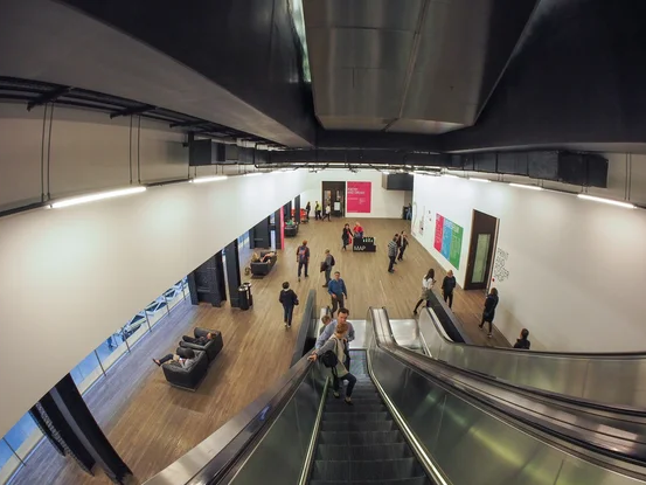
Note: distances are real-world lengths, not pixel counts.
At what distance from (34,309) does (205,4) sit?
2815 mm

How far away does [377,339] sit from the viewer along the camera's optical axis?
219 inches

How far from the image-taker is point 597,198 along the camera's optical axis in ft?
13.5

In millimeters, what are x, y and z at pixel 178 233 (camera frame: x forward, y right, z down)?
(5040, -2342, -153)

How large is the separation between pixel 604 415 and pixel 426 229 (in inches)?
487

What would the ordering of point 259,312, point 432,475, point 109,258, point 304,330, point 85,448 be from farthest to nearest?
point 259,312 > point 304,330 > point 85,448 > point 109,258 > point 432,475

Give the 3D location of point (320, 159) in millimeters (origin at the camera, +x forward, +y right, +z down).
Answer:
(7455, -44, -2025)

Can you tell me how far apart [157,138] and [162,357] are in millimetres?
5355

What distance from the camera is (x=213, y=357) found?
23.1 feet

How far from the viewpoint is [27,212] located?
2.60 m

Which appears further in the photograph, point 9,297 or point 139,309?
point 139,309

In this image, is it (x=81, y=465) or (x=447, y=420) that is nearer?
(x=447, y=420)

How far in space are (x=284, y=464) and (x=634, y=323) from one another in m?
4.93

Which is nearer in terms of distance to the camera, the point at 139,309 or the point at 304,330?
the point at 139,309

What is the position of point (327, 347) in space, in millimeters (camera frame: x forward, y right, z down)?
(4129, 71, 1421)

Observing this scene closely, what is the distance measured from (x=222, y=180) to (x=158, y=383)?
4472 millimetres

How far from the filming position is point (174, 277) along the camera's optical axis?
498cm

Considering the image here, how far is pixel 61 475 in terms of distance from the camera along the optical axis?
16.1 feet

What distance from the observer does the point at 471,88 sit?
10.9ft

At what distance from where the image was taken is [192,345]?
675 cm

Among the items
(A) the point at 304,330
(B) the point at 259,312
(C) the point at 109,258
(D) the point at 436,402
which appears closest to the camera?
(D) the point at 436,402

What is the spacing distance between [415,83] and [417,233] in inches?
504

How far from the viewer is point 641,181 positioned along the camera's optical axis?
12.5 ft
